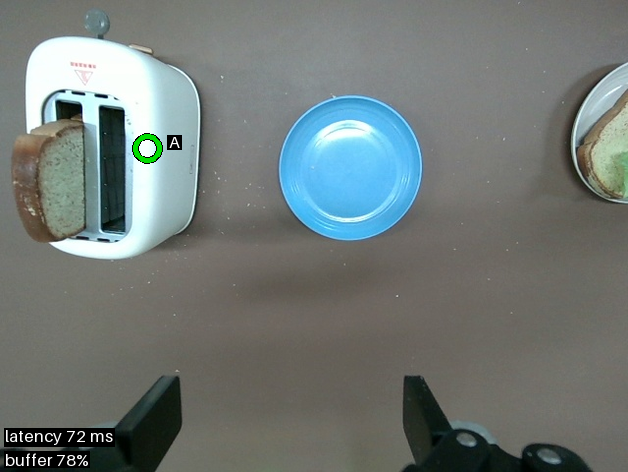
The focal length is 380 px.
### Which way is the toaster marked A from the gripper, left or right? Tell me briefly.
left

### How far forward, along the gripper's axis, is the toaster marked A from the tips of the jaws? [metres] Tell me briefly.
0.232 m from the fingertips.

